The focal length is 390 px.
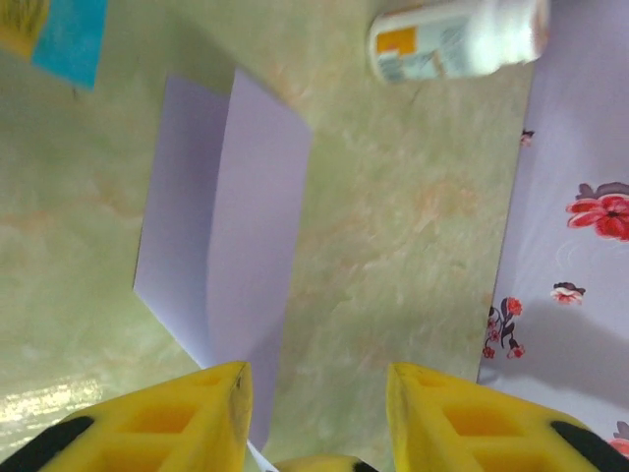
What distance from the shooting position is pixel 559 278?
61.9 centimetres

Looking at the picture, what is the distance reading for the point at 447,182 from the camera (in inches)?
16.62

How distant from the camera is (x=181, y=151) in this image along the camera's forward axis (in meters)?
0.183

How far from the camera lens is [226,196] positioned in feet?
0.677

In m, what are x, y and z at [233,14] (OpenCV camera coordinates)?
(-0.041, -0.111, 0.192)

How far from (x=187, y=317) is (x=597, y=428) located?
2.202 ft

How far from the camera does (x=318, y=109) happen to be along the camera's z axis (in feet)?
0.820

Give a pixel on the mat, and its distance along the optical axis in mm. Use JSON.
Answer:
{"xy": [221, 226], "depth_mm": 207}

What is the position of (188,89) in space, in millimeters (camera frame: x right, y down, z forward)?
(-59, -68, 180)

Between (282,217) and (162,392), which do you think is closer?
(162,392)

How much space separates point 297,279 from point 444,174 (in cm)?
23.7

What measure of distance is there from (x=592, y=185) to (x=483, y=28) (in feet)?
1.643

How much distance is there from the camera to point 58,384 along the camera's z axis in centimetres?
15.7

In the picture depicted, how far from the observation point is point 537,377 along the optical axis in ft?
2.078

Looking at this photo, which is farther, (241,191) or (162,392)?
(241,191)

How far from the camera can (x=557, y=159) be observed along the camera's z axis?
24.74 inches

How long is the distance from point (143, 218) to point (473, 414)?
154mm

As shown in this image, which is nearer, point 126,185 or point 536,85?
point 126,185
